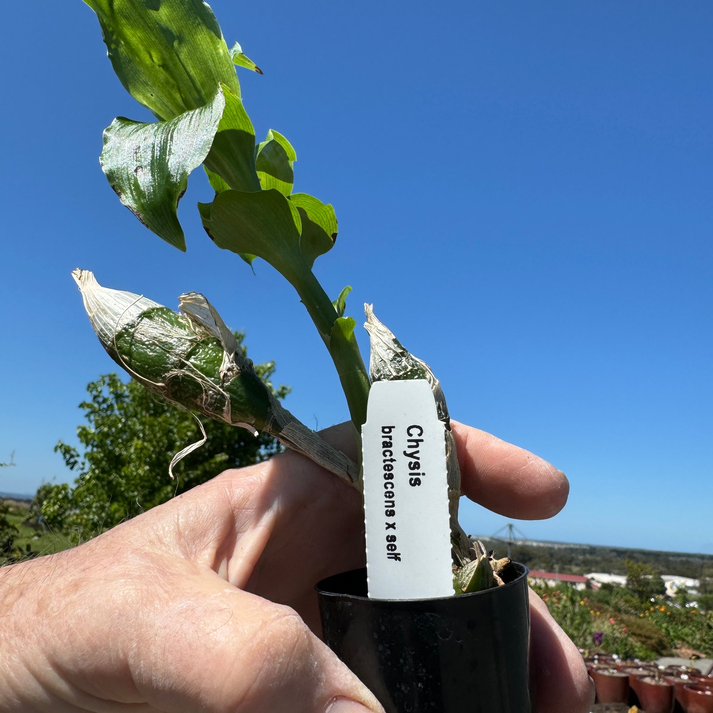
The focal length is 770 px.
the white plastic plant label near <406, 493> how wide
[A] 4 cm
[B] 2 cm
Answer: [B]
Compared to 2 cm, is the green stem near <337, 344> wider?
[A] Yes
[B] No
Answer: [B]
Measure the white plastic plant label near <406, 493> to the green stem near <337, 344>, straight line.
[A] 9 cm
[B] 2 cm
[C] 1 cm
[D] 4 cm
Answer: [D]
